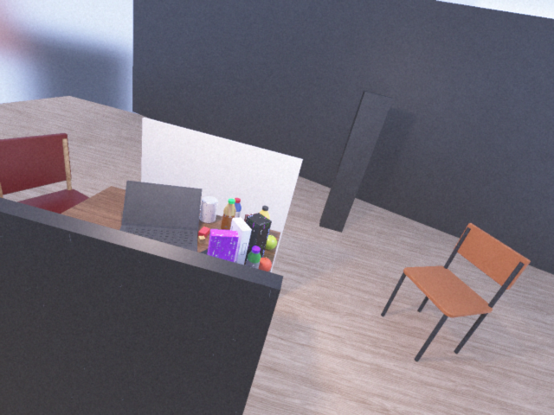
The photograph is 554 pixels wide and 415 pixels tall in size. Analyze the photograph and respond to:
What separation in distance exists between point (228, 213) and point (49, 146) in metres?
1.357

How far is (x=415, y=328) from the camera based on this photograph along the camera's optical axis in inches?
88.66

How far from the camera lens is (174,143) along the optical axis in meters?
1.663

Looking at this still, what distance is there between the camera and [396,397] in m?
1.723

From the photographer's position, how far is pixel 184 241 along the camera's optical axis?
1.205 m

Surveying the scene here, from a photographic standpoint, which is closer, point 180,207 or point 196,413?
point 196,413

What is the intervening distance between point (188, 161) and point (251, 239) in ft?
2.588

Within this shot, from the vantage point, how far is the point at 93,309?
0.312m

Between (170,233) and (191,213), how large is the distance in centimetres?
12.2

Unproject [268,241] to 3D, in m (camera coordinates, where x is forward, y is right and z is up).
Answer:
(1.277, -0.035, -0.147)

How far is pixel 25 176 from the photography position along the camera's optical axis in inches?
69.49

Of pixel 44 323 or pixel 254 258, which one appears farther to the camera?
pixel 254 258

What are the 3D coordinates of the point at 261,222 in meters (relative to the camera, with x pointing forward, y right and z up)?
(1.118, -0.057, -0.057)

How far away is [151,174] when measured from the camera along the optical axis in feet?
5.795

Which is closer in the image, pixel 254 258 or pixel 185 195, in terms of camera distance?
pixel 254 258

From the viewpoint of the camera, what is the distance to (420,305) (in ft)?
7.953

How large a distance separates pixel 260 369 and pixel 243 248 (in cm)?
97.5
